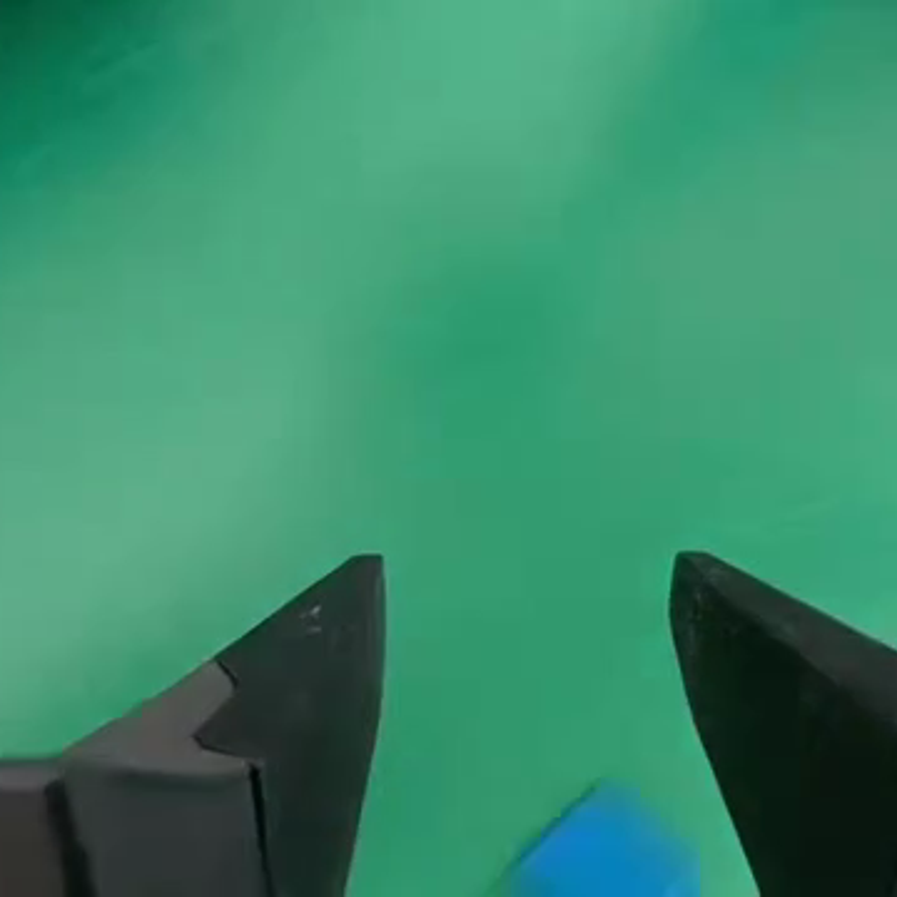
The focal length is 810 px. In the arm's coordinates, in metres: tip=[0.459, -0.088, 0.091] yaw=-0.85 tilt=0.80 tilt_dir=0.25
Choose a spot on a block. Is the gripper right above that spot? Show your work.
Block: pixel (604, 845)
Spot straight below the gripper: (318, 661)
Error right in the picture: about 0.077 m
Error up in the picture: about -0.044 m
Picture right, in the arm's axes = (cos(yaw), sin(yaw)) = (cos(-0.85), sin(-0.85)) = (0.660, -0.751)
Picture up, in the arm's axes = (-sin(yaw), cos(yaw)) = (0.751, 0.660)
Move = error right * picture right + error up * picture up = 0.077 * (0.660, -0.751) + (-0.044) * (0.751, 0.660) = (0.018, -0.087) m
Goal = tip + move = (0.459, -0.088) + (0.018, -0.087) = (0.477, -0.175) m
Length of the move = sqrt(0.018^2 + (-0.087)^2) = 0.089 m
Lined up (within 0.02 m)? 0.089 >= 0.02, so no
